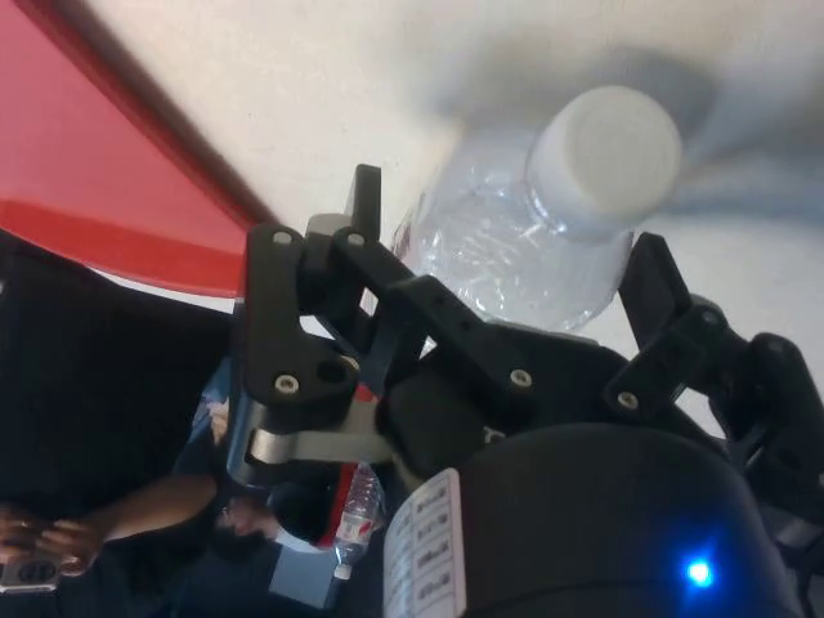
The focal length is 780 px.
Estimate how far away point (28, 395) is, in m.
1.214
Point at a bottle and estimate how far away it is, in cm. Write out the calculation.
Position in the image: (365, 501)
Edges: (342, 518), (375, 528)
Span in the image = sqrt((375 - 342)**2 + (528 - 518)**2) = 34 px
True span ~ 7.1 cm
Depth = focal length * true span / span in the image = 780 * 7.1 / 34 = 162.9 cm
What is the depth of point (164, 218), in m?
0.470
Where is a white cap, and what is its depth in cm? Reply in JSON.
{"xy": [605, 164], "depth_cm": 19.3}
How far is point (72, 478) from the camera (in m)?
1.303
